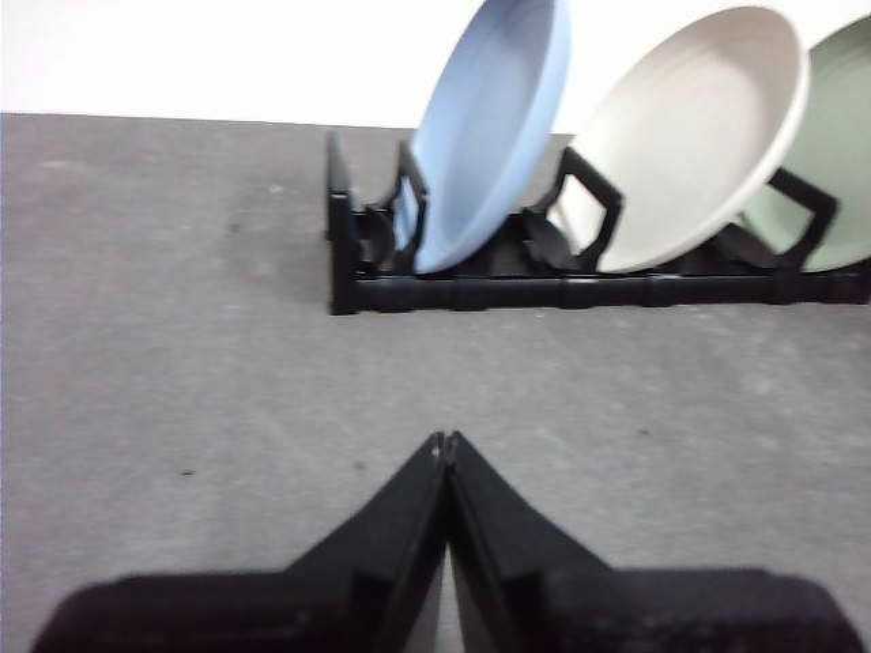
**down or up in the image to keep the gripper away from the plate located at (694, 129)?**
Down.

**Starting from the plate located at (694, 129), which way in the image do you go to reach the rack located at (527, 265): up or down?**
Down.

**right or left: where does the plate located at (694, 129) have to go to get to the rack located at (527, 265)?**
Left.

